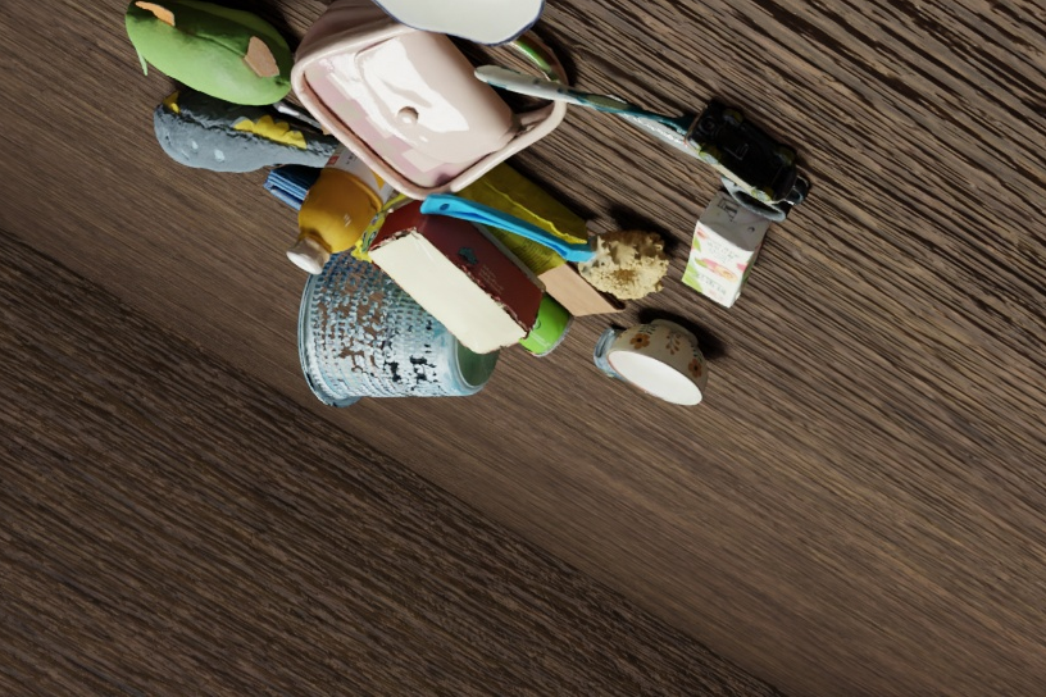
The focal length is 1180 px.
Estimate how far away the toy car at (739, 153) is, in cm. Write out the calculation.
Edge pixels: (695, 117), (805, 195)
True size across the line of sight: about 10.1 cm
Size in the image = sqrt((805 - 695)^2 + (195 - 117)^2) = 135 px
Depth = focal length * true size / size in the image = 1180 * 10.1 / 135 = 88.3 cm
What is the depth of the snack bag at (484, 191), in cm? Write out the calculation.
Edge pixels: (388, 200), (586, 245)
True size across the line of sight: about 21.0 cm
Size in the image = sqrt((586 - 388)^2 + (245 - 200)^2) = 203 px
Depth = focal length * true size / size in the image = 1180 * 21.0 / 203 = 122.1 cm
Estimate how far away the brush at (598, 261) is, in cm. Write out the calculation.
Edge pixels: (420, 211), (668, 259)
True size across the line of sight: about 23.6 cm
Size in the image = sqrt((668 - 420)^2 + (259 - 211)^2) = 253 px
Depth = focal length * true size / size in the image = 1180 * 23.6 / 253 = 110.1 cm
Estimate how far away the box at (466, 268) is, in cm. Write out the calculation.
Edge pixels: (388, 212), (526, 335)
True size across the line of sight: about 17.8 cm
Size in the image = sqrt((526 - 388)^2 + (335 - 212)^2) = 185 px
Depth = focal length * true size / size in the image = 1180 * 17.8 / 185 = 113.5 cm
